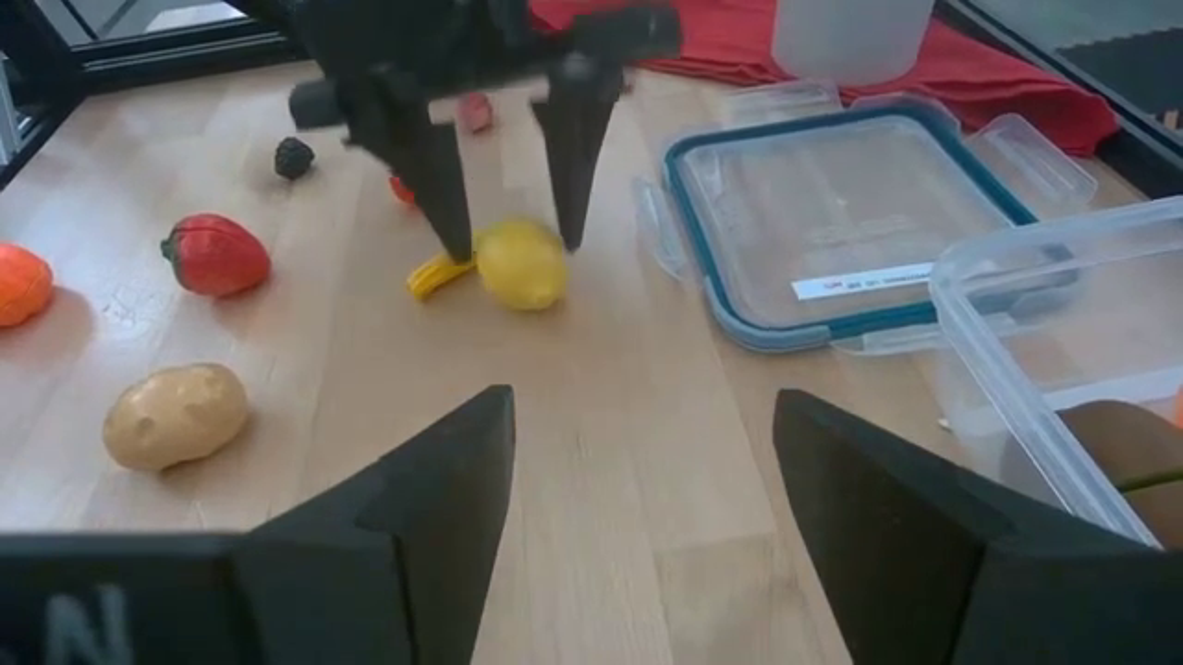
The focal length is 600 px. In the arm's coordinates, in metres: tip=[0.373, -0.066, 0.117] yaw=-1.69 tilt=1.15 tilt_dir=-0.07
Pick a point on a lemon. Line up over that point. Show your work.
Lemon: at (522, 263)
Spot straight below the gripper: (662, 651)
Offset right in the image ≈ -0.051 m
Offset up in the image ≈ 0.154 m
Image right, in the arm's axes = (cos(yaw), sin(yaw)) = (cos(-1.69), sin(-1.69)) = (-0.119, -0.993)
Image up, in the arm's axes = (-sin(yaw), cos(yaw)) = (0.993, -0.119)
Move = offset right · image right + offset up · image up = -0.051 · (-0.119, -0.993) + 0.154 · (0.993, -0.119) = (0.159, 0.032) m
New position = tip + move = (0.373, -0.066) + (0.159, 0.032) = (0.532, -0.034) m
Distance to move = √(0.159² + 0.032²) = 0.162 m
Lined up before the move (within 0.02 m)? 0.162 ≥ 0.02, so no
